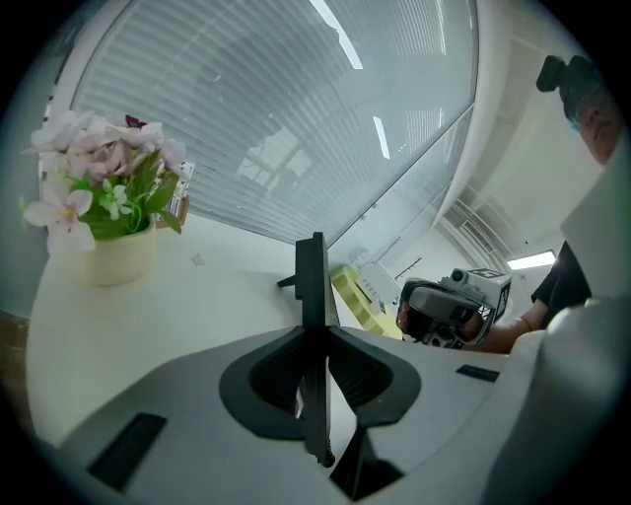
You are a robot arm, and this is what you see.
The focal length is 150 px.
* **depth gap the spot at [355, 254] vs the spot at [274, 212]:** 31 inches
* **farther item, the spot at [398, 319] vs the spot at [358, 147]:** The spot at [358, 147]
* **depth of the spot at [431, 192]:** 48 inches
* **distance between the spot at [358, 147] and the spot at [250, 255]:** 21 inches
* **the spot at [250, 255] depth (from camera):** 16 inches
* **the spot at [209, 332] camera distance:** 7 inches
* **distance from the spot at [431, 192] to the spot at [355, 254]:** 41 inches
